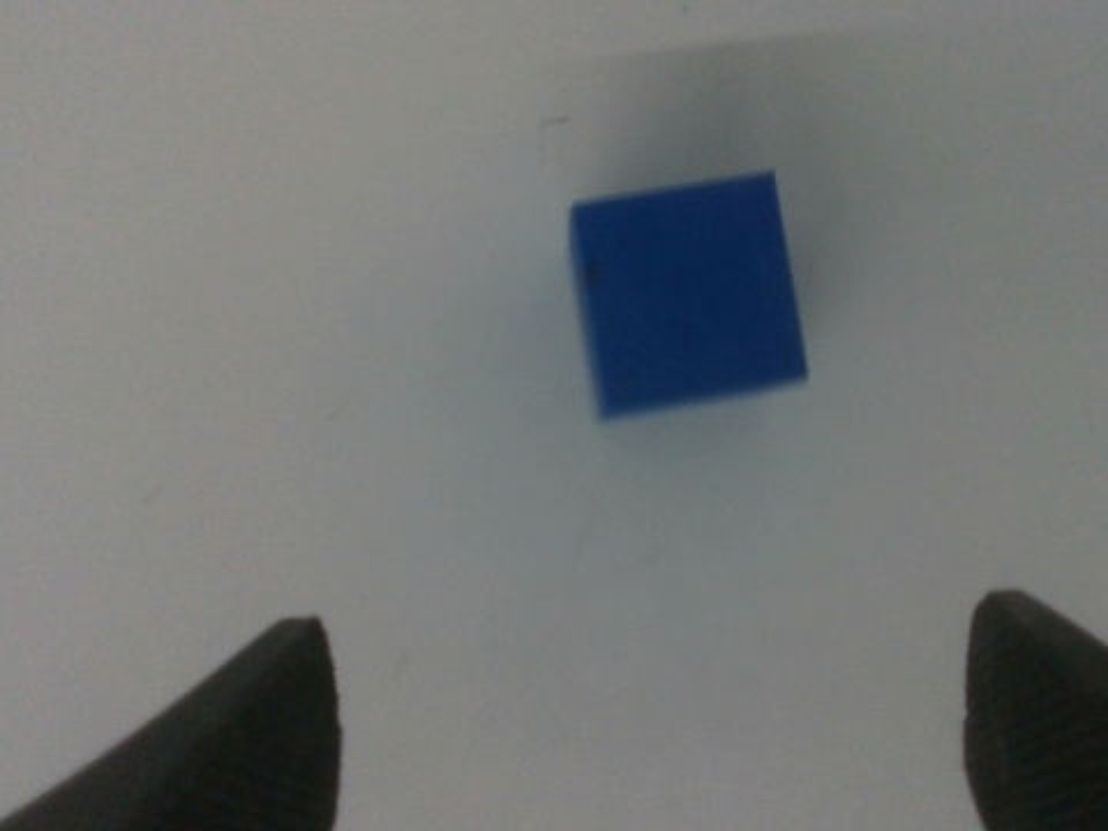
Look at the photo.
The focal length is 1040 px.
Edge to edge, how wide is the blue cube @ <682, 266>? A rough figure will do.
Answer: 5cm
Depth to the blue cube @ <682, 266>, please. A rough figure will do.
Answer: 26cm
